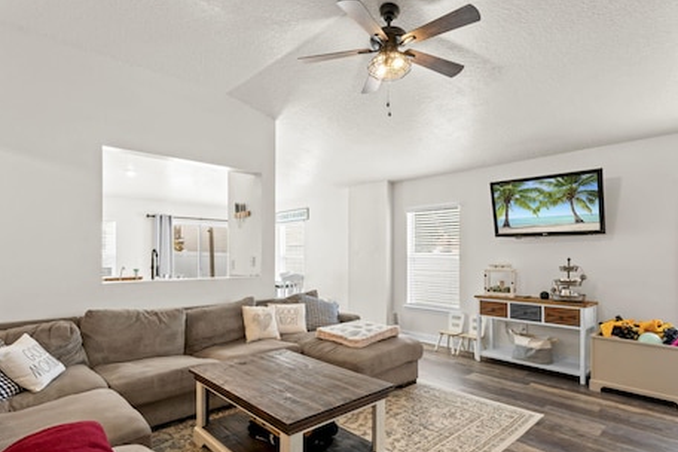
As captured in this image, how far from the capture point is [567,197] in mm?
4078

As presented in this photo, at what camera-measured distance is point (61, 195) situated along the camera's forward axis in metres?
3.02

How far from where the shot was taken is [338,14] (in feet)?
8.45

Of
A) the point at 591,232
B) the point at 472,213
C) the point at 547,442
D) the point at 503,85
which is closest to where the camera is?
the point at 547,442

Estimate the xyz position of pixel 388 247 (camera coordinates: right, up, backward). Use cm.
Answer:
(79, -36, -597)

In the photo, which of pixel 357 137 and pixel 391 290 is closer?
pixel 357 137

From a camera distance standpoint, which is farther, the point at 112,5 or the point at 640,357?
the point at 640,357

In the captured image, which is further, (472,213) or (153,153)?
(472,213)

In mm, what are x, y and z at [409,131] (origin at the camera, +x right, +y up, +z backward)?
(763, 991, -4149)

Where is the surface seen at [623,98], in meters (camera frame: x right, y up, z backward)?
(2.31, 1.02, -3.13)

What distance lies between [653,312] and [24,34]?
589 cm

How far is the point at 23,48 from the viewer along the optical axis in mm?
2925

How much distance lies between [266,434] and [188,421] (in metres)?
0.87

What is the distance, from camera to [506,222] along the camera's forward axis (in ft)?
15.1

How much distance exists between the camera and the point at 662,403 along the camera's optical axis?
310 centimetres

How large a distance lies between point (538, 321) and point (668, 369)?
1.11 meters

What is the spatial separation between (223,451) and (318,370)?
73 cm

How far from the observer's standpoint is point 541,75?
2.98m

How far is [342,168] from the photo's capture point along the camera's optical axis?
5.60 meters

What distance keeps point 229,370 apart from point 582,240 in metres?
3.88

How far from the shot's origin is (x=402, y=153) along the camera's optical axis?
4.80m

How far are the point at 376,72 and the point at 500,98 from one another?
60.1 inches

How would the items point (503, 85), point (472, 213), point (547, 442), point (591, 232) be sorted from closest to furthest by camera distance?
point (547, 442) < point (503, 85) < point (591, 232) < point (472, 213)
